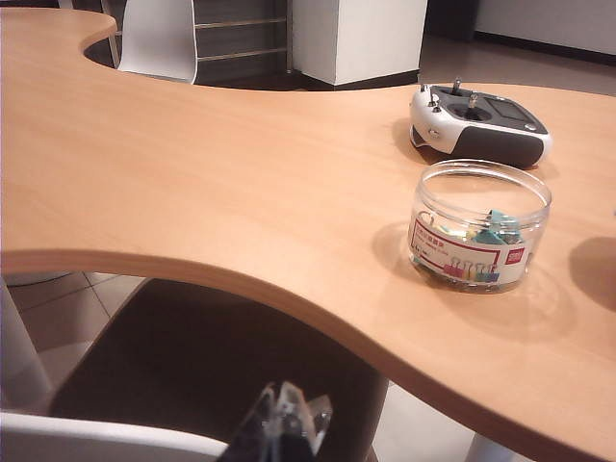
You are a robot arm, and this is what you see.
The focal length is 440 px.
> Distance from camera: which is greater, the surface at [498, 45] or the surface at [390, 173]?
surface at [498, 45]
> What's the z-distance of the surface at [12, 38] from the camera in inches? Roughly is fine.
45
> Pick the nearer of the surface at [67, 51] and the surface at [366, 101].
surface at [366, 101]
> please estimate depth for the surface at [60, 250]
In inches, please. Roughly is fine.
15
